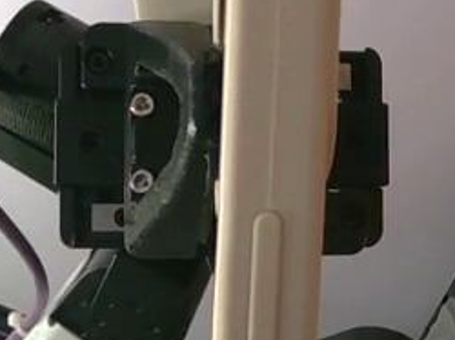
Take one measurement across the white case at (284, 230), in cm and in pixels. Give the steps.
Real size ~ 1.1 cm
Edges: (218, 230), (322, 231)
Apparent size = sqrt((322 - 218)**2 + (231 - 230)**2) = 104 px
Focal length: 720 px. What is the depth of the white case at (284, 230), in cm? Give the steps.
Distance from the camera = focal length * real size / apparent size = 720 * 1.1 / 104 = 7.6 cm
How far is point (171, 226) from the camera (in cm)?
18.4
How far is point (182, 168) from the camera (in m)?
0.161
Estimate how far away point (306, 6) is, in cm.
7.7
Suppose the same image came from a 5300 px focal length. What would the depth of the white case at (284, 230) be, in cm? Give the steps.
Distance from the camera = focal length * real size / apparent size = 5300 * 1.1 / 104 = 56.1 cm
